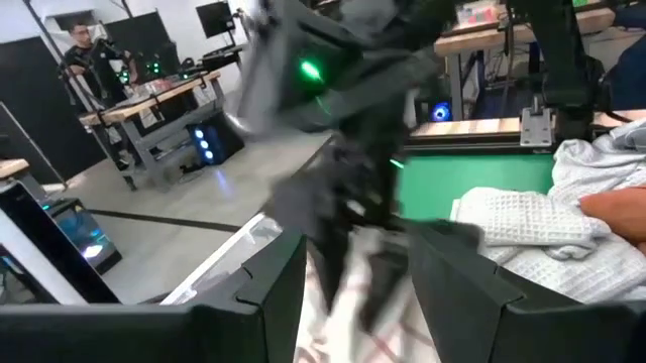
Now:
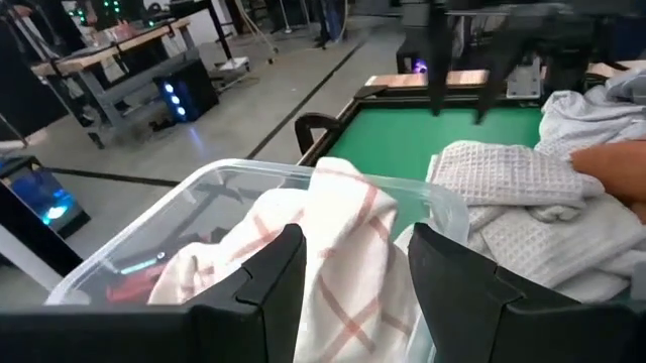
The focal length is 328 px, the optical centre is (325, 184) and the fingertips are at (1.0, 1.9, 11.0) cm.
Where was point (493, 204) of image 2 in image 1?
[510, 244]
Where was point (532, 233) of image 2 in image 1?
[548, 270]
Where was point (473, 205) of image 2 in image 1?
[493, 245]
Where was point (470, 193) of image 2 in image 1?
[490, 234]
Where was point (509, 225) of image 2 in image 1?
[526, 263]
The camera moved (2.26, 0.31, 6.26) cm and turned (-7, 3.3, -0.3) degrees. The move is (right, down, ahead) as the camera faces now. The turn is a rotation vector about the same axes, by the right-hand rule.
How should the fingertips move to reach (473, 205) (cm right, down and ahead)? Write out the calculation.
Same point in image 1: (493, 245)
Lens distortion: small
With the camera's turn undone = (493, 245) rotated by (7, -3.3, 0.3) degrees = (467, 204)
Shift in x = 467 − 473 = -6 px, too small to triangulate
Estimated depth ≈ 33.6 cm
Right of the camera = (x − centre x) × depth ÷ focal length = (473 − 325) × 33.6 ÷ 328 = 15.2 cm
Down from the camera = (y − centre y) × depth ÷ focal length = (205 − 184) × 33.6 ÷ 328 = 2.2 cm
Offset = (right, down, depth) − fingertips = (15.2, 2.2, 33.6) − (1.0, 1.9, 11.0) = (14.2, 0.3, 22.6) cm
Between the fingers? no
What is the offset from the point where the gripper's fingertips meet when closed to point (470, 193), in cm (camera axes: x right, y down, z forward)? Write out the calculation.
Same point in image 1: (490, 234)
Lens distortion: small
With the camera's turn undone = (490, 234) rotated by (7, -3.3, 0.3) degrees = (465, 194)
Shift in x = 465 − 470 = -5 px, too small to triangulate
Estimated depth ≈ 33.7 cm
Right of the camera = (x − centre x) × depth ÷ focal length = (470 − 325) × 33.7 ÷ 328 = 14.9 cm
Down from the camera = (y − centre y) × depth ÷ focal length = (193 − 184) × 33.7 ÷ 328 = 0.9 cm
Offset = (right, down, depth) − fingertips = (14.9, 0.9, 33.7) − (1.0, 1.9, 11.0) = (13.9, -1.0, 22.7) cm
Between the fingers? no
